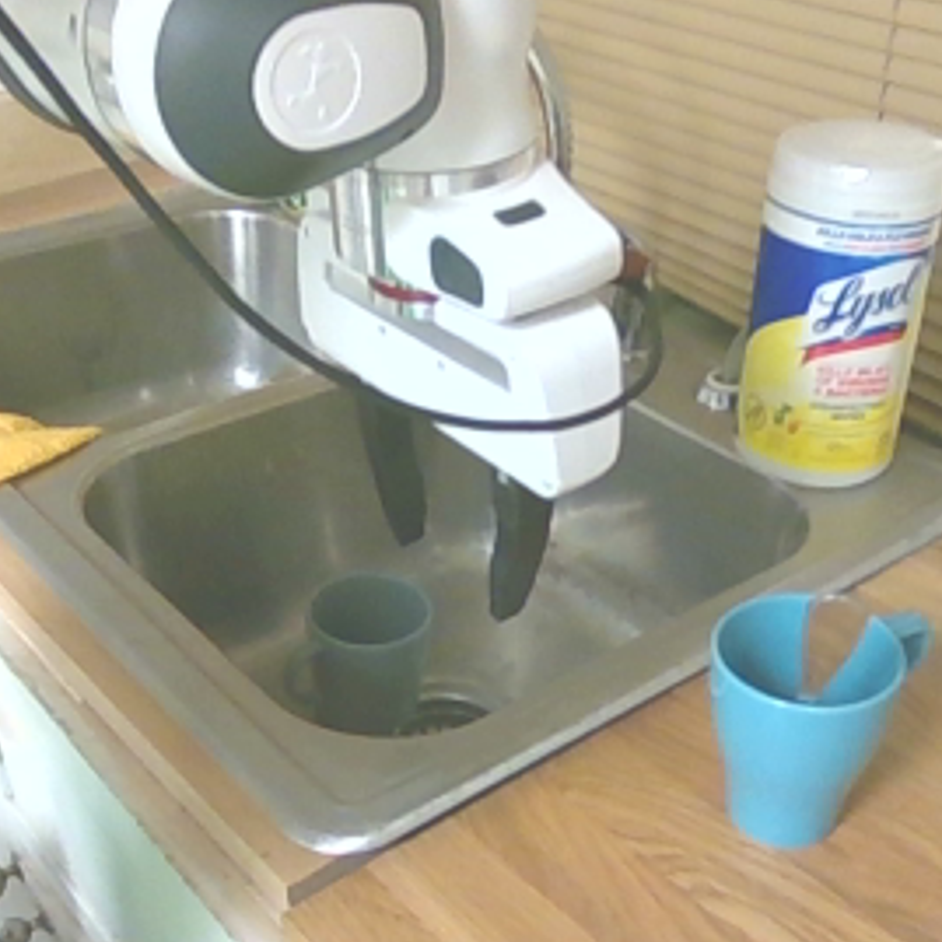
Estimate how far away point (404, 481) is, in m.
0.699
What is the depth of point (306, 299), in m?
0.674
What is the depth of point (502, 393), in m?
0.563
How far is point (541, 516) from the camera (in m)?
0.626
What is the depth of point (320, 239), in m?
0.638
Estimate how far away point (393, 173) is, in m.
0.531
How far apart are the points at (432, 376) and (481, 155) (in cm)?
10.5
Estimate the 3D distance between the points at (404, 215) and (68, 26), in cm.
13.6
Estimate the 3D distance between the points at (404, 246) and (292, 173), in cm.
8.2
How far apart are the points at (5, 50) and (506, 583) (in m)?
0.301
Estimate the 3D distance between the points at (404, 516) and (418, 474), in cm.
2.4
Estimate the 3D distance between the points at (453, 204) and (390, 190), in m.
0.025
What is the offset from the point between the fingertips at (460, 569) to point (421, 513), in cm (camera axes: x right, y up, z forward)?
-2.0, 3.0, 2.2
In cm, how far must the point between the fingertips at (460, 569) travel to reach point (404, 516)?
4.3
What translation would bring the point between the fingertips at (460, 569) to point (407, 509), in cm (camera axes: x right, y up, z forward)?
-2.7, 3.1, 1.4
